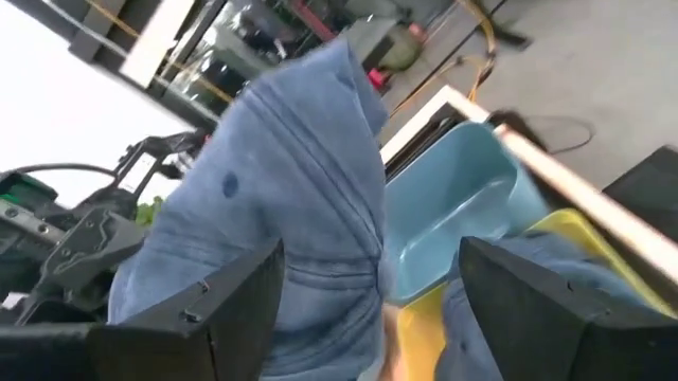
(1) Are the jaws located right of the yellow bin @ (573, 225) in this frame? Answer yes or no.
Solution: no
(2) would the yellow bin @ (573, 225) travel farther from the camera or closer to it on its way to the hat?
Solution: closer
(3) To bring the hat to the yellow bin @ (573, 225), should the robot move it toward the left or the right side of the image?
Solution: right
